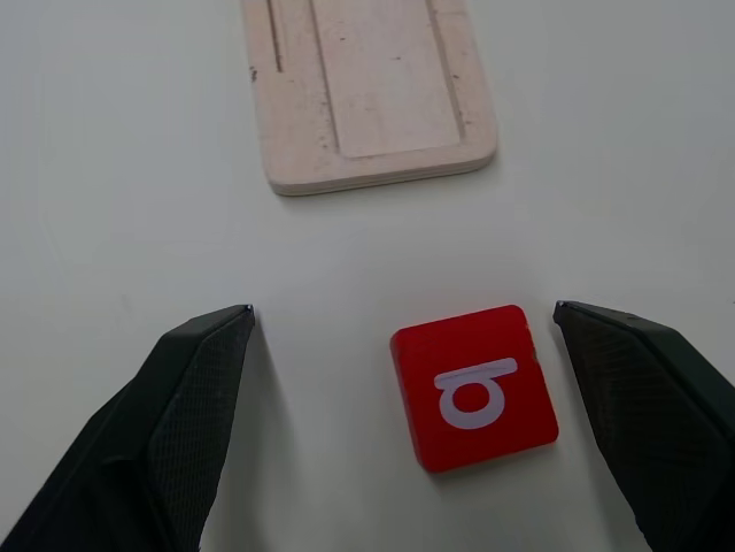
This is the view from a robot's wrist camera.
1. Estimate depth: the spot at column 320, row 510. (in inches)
3.8in.
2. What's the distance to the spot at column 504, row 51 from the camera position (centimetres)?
12.7cm.
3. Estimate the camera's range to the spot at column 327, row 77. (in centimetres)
11.6cm.
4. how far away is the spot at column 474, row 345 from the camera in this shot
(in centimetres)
9.7cm.
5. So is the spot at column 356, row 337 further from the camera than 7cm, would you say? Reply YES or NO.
YES.
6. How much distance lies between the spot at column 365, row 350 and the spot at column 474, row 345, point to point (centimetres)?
2.5cm.
